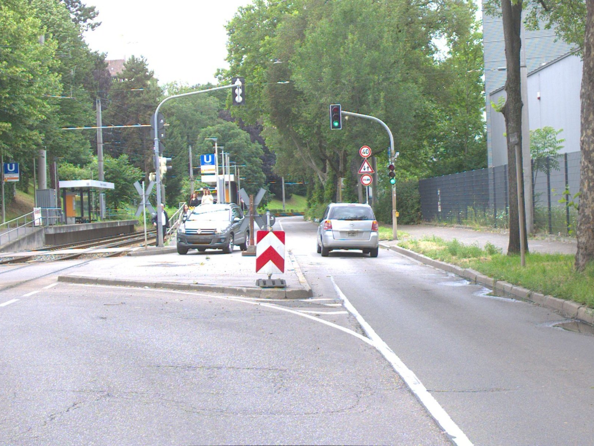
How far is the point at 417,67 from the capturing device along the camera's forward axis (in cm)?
7244

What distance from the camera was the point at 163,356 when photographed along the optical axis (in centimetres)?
1292

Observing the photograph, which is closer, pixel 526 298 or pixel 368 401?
pixel 368 401

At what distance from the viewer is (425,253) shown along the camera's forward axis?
37825 mm

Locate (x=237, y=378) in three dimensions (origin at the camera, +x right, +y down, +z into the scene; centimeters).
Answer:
(-53, 137, 1135)

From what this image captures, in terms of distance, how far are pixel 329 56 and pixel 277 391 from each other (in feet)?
190

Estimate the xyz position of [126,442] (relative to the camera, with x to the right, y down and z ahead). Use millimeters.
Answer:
(-1092, 1397, 8151)

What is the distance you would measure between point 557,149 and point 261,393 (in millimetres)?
34481

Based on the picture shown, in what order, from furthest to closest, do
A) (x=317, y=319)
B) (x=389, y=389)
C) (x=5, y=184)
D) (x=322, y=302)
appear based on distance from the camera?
1. (x=5, y=184)
2. (x=322, y=302)
3. (x=317, y=319)
4. (x=389, y=389)

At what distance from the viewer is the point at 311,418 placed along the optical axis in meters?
9.29

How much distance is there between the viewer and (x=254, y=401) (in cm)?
990

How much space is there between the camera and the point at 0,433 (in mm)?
8453

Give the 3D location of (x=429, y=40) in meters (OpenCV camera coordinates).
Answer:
(7.56, -10.32, 72.49)

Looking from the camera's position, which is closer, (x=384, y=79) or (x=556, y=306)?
(x=556, y=306)

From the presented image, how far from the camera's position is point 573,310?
18392 mm

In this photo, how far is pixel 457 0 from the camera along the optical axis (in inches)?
2906

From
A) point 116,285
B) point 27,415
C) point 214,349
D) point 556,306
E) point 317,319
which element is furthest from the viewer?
point 116,285

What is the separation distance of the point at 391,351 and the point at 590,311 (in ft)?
16.2

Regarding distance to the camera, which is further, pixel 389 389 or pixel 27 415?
pixel 389 389

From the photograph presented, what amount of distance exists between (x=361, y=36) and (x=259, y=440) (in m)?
59.5

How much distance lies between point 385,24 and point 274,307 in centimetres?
5122

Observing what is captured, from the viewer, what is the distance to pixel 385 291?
23.2 metres

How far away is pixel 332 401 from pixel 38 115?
50845 millimetres
